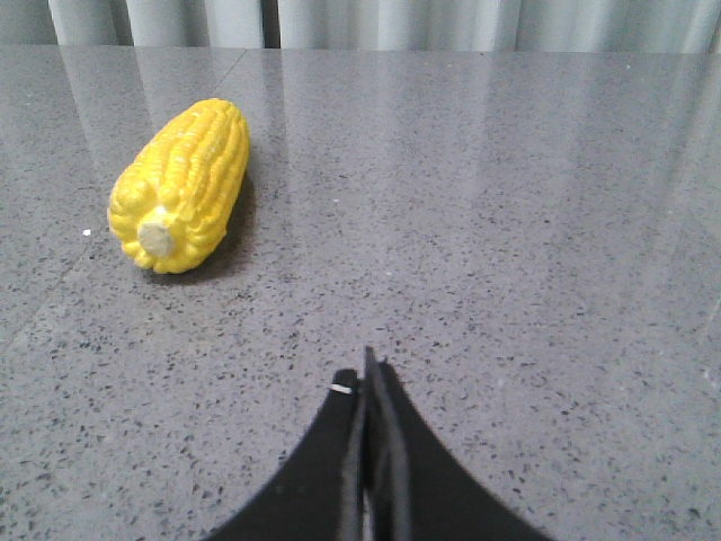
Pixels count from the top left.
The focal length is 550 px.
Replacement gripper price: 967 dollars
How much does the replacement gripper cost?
967 dollars
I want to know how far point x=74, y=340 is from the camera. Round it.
about 22 centimeters
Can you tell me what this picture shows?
A yellow corn cob lies on a speckled grey surface, with a dark gripper reaching in from the bottom edge.
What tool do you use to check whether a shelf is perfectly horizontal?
A spirit level
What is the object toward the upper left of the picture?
It is a yellow ear of corn, possibly a toy one.
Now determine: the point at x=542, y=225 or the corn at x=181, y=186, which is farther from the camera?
the point at x=542, y=225
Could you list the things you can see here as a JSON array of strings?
["yellow corn cob", "speckled grey surface", "dark gripper", "pale panelled background"]
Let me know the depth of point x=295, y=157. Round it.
about 38 centimeters
